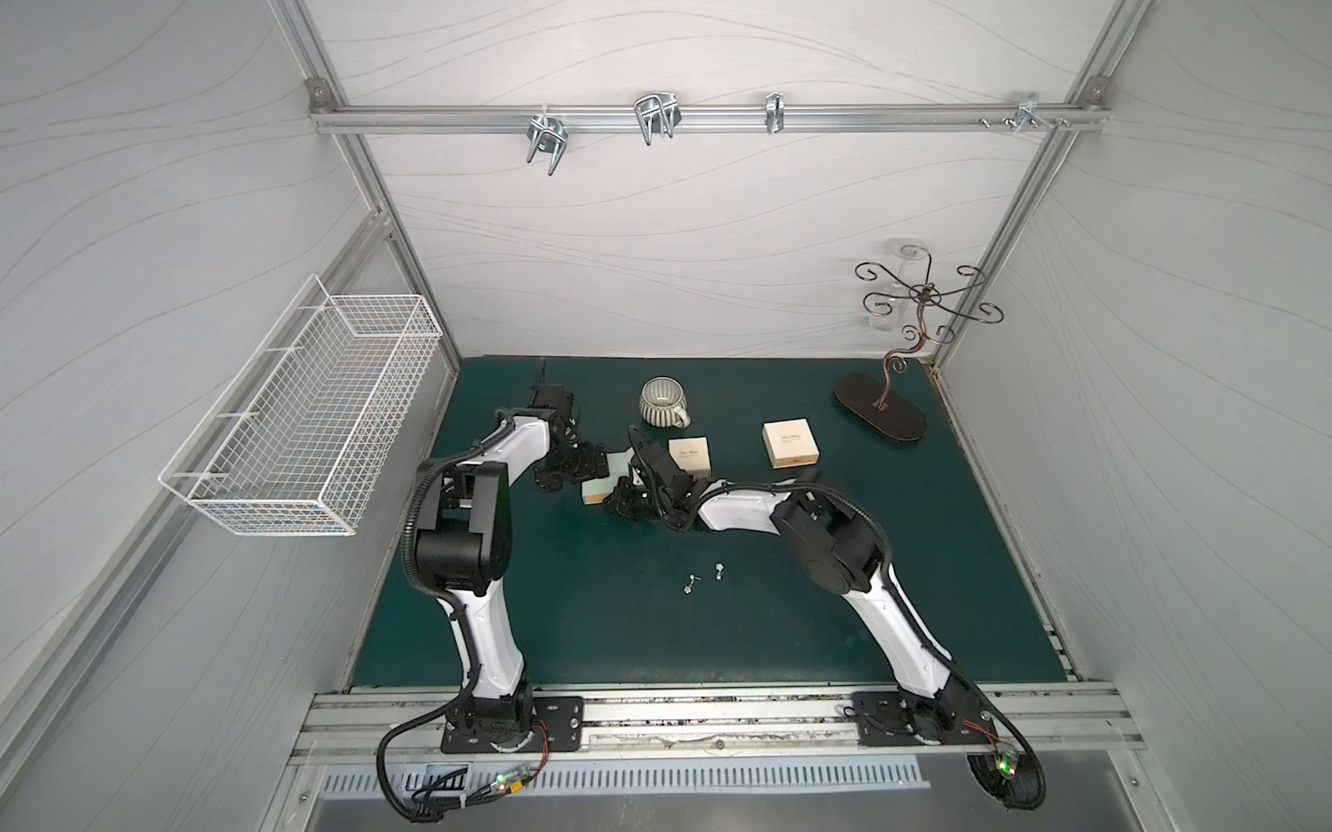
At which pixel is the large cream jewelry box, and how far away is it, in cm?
(789, 444), 104.8 cm
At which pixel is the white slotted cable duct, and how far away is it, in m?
(734, 776), 0.714 m
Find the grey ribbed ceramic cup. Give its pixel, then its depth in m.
(667, 407), 1.055 m
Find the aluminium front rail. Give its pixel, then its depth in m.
(626, 723), 0.760 m
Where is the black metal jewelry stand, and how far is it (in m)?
(867, 399), 1.136 m
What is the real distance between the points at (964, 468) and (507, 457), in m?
0.931
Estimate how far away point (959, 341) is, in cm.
120.6
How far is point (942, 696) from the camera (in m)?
0.641
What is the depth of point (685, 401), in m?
1.093
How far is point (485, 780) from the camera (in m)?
0.705
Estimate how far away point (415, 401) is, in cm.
73.9
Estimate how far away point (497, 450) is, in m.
0.597
